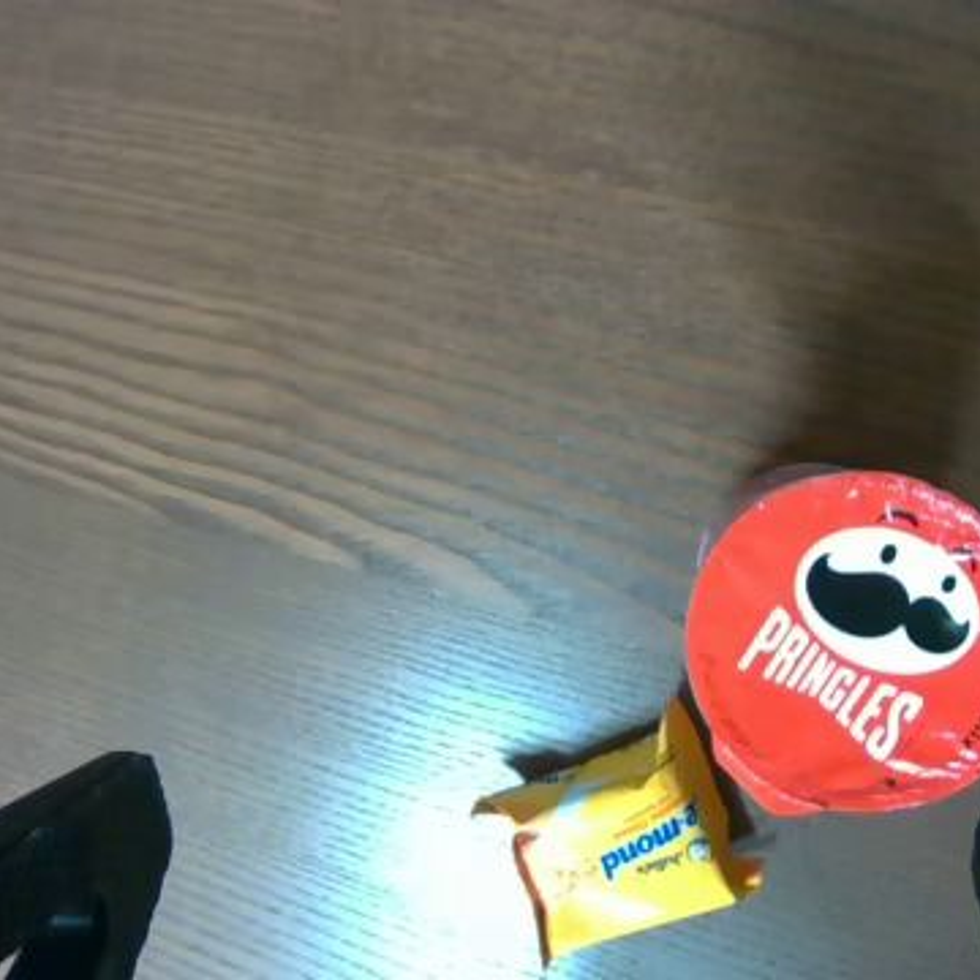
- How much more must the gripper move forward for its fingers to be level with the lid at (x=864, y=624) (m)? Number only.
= 0.080
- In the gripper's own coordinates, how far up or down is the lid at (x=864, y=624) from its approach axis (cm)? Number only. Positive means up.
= -3.2
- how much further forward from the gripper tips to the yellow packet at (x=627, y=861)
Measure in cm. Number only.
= 11.6
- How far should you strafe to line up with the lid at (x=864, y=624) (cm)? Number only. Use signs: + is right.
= 6.2
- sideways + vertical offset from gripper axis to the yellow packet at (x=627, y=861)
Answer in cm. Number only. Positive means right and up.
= (1.9, -14.2)
